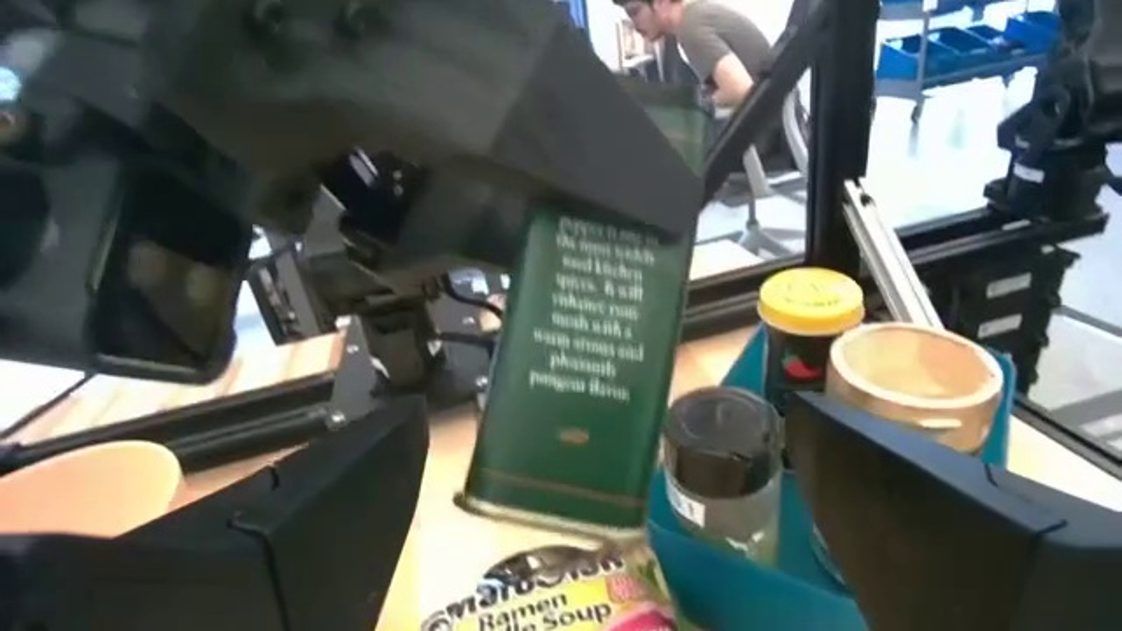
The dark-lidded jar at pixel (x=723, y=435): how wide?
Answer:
About 4.3 centimetres
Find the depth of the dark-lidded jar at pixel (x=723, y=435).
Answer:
About 21.0 centimetres
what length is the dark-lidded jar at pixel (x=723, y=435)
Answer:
About 6.1 centimetres
